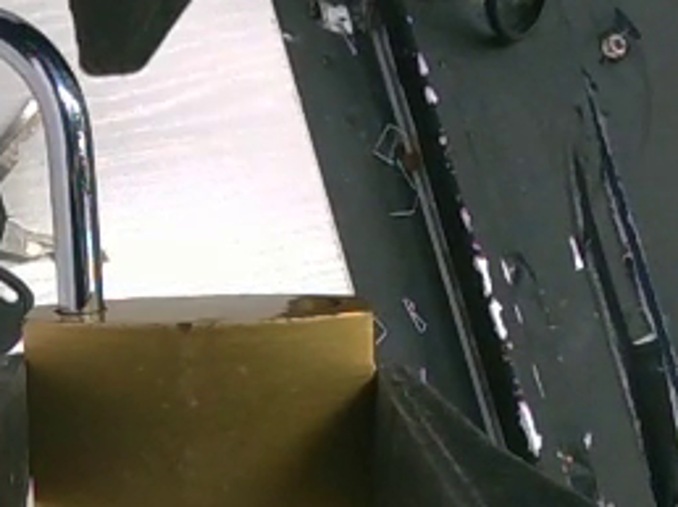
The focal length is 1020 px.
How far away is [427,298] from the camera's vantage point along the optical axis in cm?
33.6

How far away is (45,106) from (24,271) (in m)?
0.134

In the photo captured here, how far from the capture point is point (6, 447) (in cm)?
12.2

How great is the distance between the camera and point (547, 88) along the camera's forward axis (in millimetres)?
352

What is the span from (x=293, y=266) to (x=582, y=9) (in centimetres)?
14.5

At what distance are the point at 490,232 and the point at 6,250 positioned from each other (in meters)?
0.152

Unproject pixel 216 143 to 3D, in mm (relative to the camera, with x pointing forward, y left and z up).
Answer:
(298, 36, 32)

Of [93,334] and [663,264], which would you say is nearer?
[93,334]

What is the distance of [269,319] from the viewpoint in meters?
0.136

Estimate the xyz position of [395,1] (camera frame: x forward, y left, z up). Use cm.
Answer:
(33.8, -1.8, 8.2)

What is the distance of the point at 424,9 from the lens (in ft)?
1.110

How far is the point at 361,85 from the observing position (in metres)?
0.345

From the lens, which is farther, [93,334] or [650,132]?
[650,132]

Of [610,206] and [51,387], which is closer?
[51,387]

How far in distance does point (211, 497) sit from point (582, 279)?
9.00 inches

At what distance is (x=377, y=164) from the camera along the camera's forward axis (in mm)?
340

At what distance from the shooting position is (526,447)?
0.323 meters

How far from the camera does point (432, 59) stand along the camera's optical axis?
1.100 ft

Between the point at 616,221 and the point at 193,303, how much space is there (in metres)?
0.235

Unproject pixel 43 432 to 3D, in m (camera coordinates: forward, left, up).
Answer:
(0.135, 0.040, -0.024)
